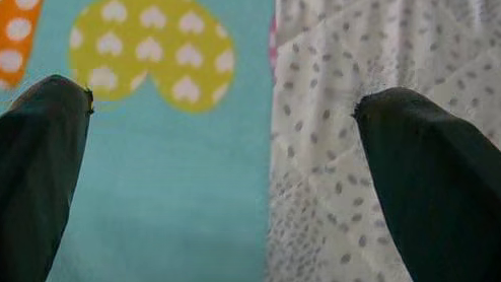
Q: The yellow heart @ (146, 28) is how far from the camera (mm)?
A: about 328 mm
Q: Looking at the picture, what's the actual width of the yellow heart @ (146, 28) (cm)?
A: about 12 cm
